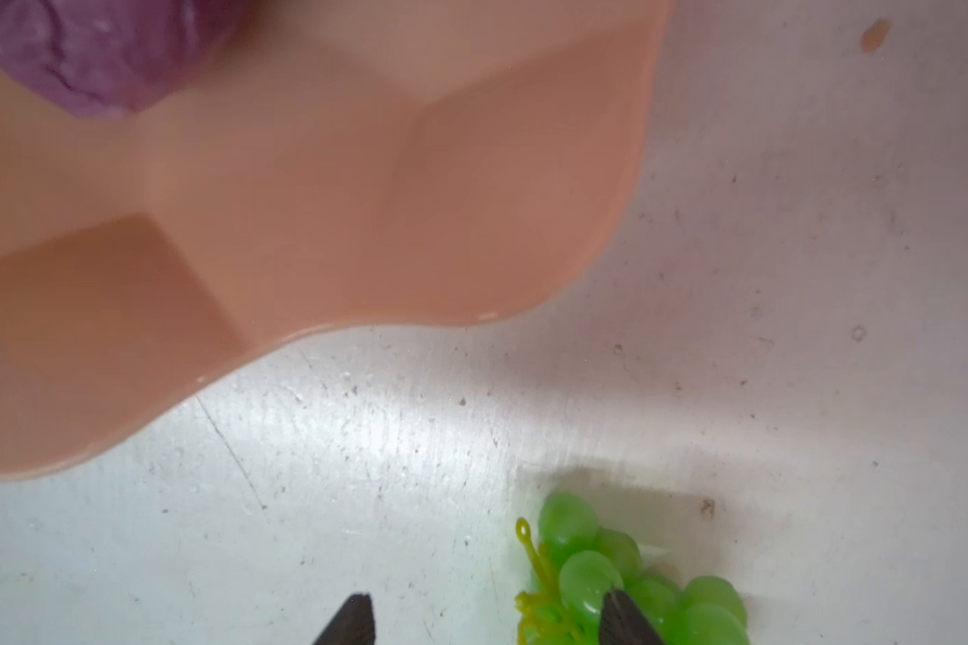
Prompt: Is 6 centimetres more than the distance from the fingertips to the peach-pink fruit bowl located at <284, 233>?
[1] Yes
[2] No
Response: 2

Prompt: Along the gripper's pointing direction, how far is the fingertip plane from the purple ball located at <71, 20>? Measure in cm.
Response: 2.3 centimetres

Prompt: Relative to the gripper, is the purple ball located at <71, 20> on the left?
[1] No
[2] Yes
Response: 2

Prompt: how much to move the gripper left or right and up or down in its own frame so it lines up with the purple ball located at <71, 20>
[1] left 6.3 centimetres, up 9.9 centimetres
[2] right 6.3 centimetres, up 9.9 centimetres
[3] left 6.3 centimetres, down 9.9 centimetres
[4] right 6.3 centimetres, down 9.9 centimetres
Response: 1

